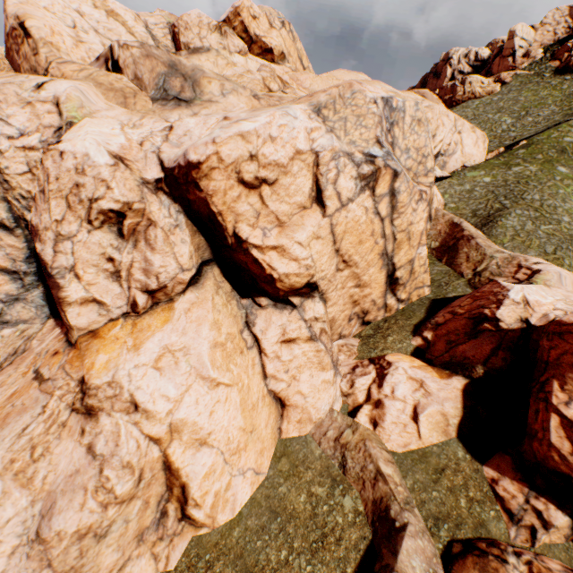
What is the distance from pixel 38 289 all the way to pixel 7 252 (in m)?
2.67

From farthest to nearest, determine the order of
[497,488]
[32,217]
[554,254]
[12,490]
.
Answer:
1. [554,254]
2. [32,217]
3. [497,488]
4. [12,490]

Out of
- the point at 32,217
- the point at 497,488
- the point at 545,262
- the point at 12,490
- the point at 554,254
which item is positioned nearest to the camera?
the point at 12,490

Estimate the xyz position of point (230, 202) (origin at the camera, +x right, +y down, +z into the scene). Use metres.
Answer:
(-2.74, -4.10, 14.04)

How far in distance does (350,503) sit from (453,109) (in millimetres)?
73426

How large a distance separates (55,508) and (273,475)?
28.5 feet

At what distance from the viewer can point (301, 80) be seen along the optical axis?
30.8 metres

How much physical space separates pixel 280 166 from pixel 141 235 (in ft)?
25.2

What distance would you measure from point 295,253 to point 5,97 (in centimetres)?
1889

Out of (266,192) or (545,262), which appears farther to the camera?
(545,262)

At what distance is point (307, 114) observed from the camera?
16.4m

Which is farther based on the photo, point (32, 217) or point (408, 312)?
point (408, 312)

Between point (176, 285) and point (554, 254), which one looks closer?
point (176, 285)

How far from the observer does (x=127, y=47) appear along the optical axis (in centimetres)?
1983

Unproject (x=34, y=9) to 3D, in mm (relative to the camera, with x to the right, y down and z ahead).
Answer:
(-19147, -21051, 21766)

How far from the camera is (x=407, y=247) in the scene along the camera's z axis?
19797 millimetres

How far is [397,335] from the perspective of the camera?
2045cm

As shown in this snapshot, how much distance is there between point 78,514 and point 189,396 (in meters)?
5.28

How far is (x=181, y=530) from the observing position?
12.0 metres

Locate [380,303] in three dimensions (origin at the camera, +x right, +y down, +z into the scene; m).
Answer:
(7.01, 1.23, 21.25)

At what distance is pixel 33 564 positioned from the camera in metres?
9.77

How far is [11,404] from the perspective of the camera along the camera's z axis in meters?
12.8

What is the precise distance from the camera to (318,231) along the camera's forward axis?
15328mm
